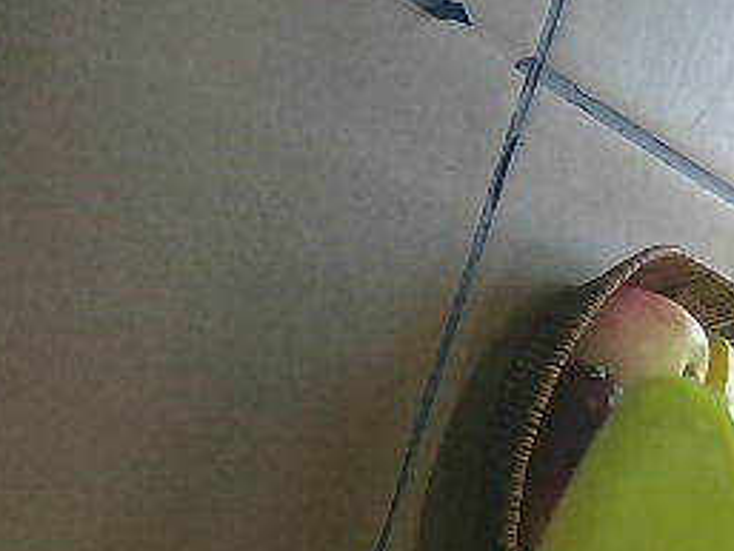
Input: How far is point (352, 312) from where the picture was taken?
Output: around 0.599 meters
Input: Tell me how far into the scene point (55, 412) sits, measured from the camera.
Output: around 0.478 meters
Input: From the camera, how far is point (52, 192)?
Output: around 0.450 meters
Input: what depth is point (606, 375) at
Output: around 0.689 meters
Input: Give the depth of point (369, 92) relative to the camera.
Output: around 0.565 meters
